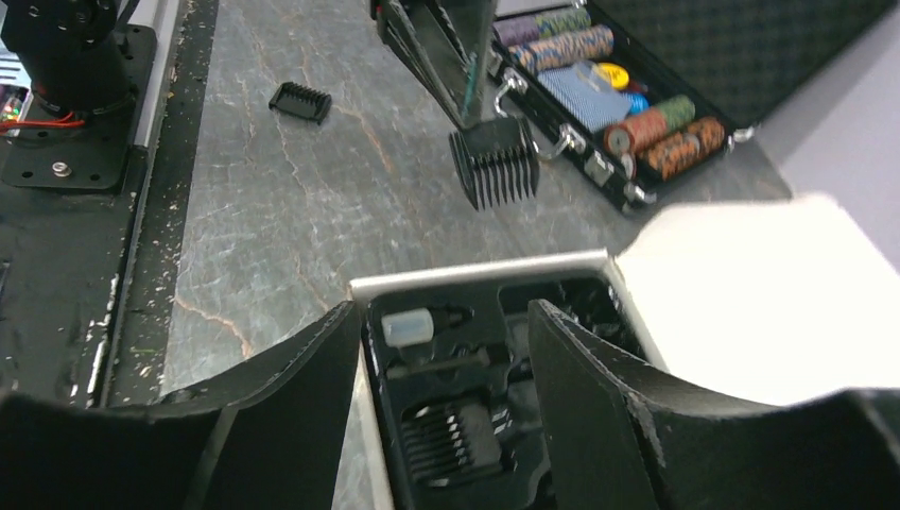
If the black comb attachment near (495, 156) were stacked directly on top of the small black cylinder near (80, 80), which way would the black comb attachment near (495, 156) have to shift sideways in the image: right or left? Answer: left
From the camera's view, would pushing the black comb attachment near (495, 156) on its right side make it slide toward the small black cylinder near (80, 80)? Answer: yes
